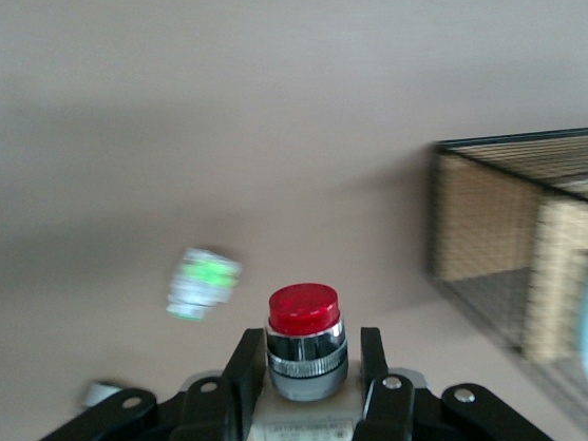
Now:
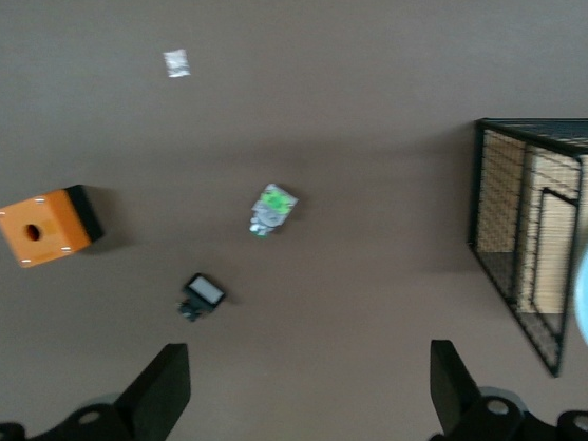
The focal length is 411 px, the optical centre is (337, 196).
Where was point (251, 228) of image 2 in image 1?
[179, 311]
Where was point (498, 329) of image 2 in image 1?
[461, 348]
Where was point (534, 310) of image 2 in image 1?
[557, 356]
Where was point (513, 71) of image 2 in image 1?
[465, 84]
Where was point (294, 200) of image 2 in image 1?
[230, 266]
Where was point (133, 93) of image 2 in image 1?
out of view
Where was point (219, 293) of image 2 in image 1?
hidden
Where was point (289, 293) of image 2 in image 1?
hidden
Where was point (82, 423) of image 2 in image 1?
on the gripper
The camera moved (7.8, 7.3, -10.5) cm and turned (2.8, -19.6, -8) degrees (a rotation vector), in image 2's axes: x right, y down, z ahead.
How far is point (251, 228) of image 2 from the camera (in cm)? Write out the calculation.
In image 1: (179, 311)
Lens distortion: small
Without the rotation = (179, 311) rotated by (-2.8, 19.6, 8) degrees = (311, 311)
Shift in y = 311 - 228 = 83 px
Pixels from centre = 311 - 196 = 115 px
Depth = (focal length · move down - pixels from centre · move ahead) / shift = (411 · 7.3 - 115 · (-10.5)) / 83 = (3000.3 - (-1207.5)) / 83 = 4207.8 / 83 = 50.7 cm
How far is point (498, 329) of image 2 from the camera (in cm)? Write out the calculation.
In image 1: (461, 348)
Lens distortion: small
Without the rotation = (461, 348) rotated by (-2.8, 19.6, 8) degrees = (614, 432)
Shift in x = 614 - 498 = 116 px
Pixels from centre = 614 - 337 = 277 px
Depth = (focal length · move right - pixels from centre · move ahead) / shift = (411 · 7.8 - 277 · (-10.5)) / 116 = (3205.8 - (-2908.5)) / 116 = 6114.3 / 116 = 52.7 cm
